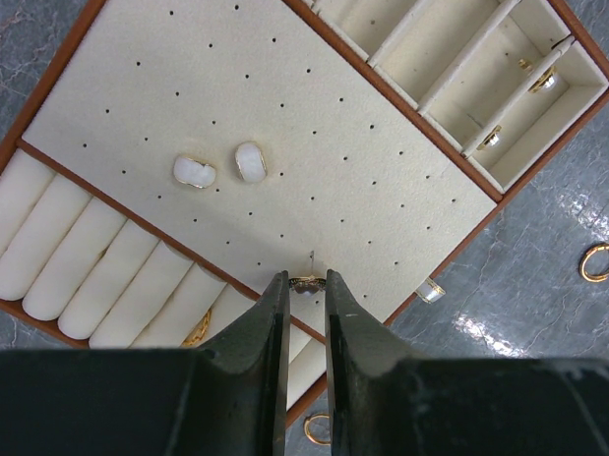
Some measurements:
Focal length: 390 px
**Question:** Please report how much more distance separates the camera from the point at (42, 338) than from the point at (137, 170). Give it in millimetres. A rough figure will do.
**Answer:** 43

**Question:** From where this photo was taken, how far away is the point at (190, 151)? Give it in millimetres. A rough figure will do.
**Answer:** 134

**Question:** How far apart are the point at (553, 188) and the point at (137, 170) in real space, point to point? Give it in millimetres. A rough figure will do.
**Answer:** 178

